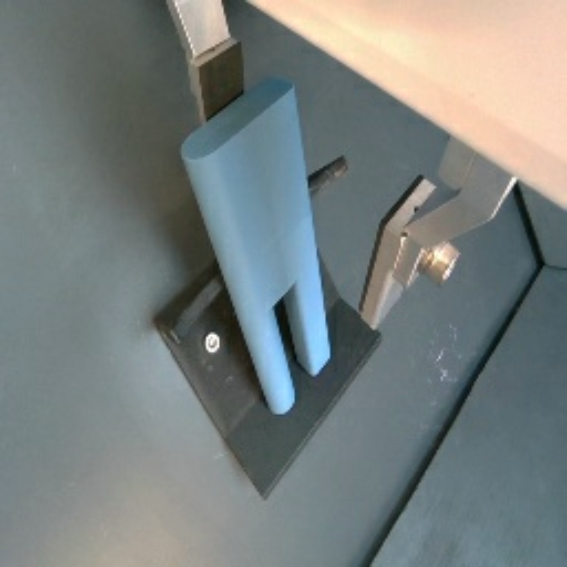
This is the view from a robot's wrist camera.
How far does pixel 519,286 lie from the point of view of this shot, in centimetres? 39.1 centimetres or so.
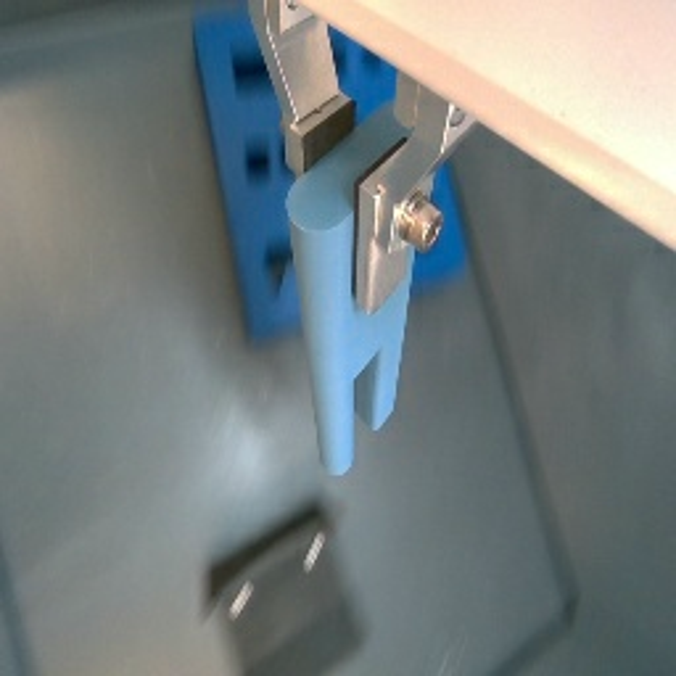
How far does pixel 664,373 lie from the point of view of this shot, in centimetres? 40.7 centimetres or so.
